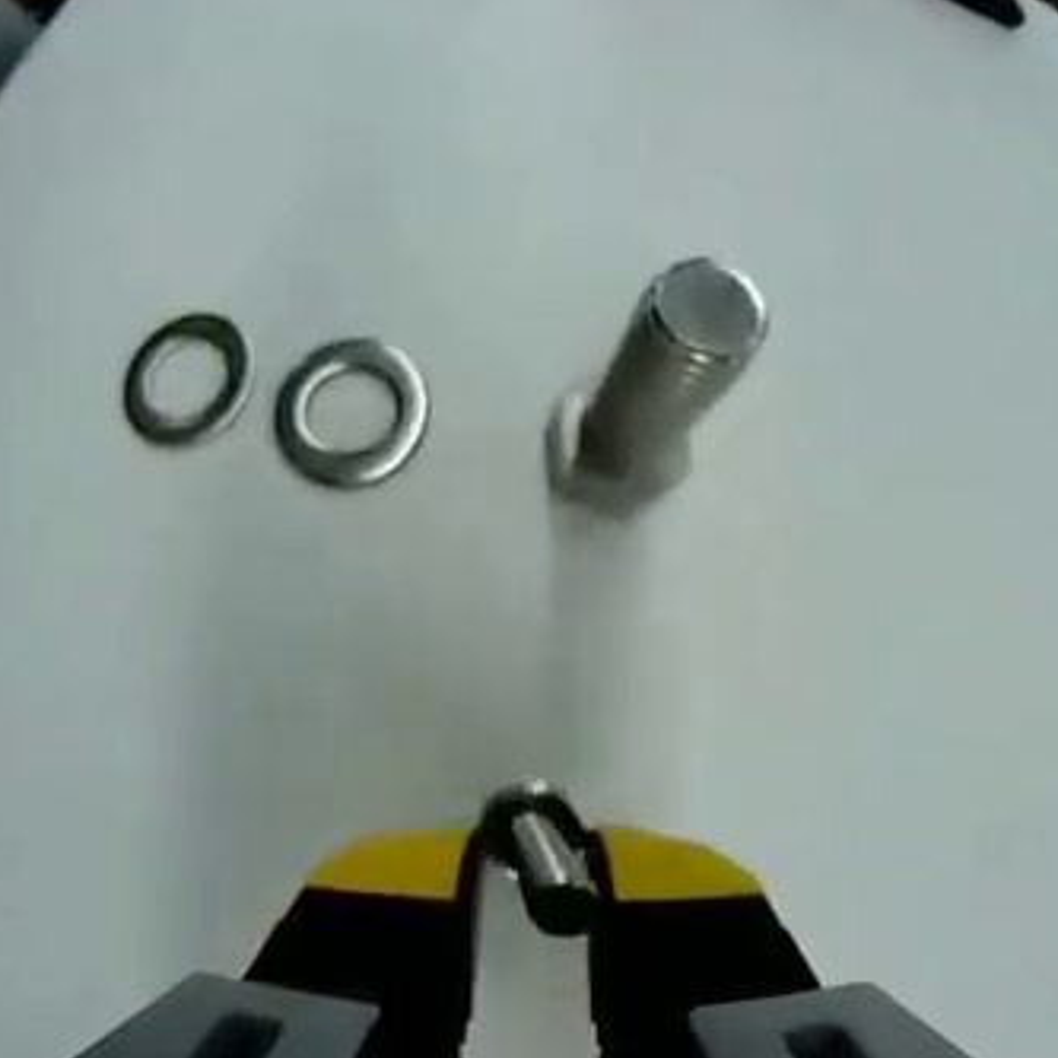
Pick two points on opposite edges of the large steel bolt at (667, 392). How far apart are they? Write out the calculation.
True size ~ 1.8 cm
Edge pixels: (610, 357), (704, 416)
Size in pixels = sqrt((704 - 610)**2 + (416 - 357)**2) = 111 px
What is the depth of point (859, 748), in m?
0.14
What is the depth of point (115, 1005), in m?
0.11
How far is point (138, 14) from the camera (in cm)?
17.7
